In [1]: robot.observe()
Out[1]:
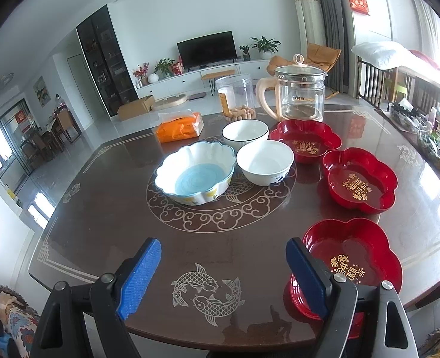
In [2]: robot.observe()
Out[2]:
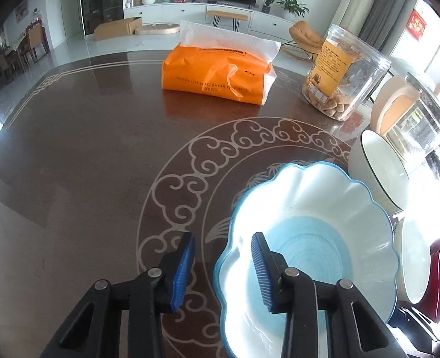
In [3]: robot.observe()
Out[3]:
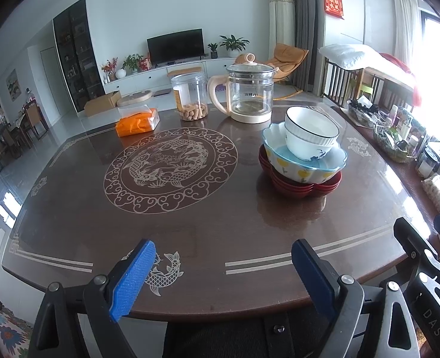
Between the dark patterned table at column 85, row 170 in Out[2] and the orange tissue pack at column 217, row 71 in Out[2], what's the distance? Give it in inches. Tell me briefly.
Straight line: 8 inches.

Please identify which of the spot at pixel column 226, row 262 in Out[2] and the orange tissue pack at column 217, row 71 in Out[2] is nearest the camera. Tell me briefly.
I'd say the spot at pixel column 226, row 262 in Out[2].

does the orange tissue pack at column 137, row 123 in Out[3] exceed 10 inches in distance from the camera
Yes.

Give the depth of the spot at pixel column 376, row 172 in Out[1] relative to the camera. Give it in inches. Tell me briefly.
Around 12 inches.

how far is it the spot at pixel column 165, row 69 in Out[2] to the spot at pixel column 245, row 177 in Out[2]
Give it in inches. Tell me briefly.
About 7 inches, straight-line.

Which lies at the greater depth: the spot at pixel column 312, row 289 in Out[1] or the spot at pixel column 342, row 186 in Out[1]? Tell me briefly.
Looks like the spot at pixel column 342, row 186 in Out[1].

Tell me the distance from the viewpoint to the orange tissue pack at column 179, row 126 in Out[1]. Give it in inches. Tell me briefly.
The depth is 22 inches.

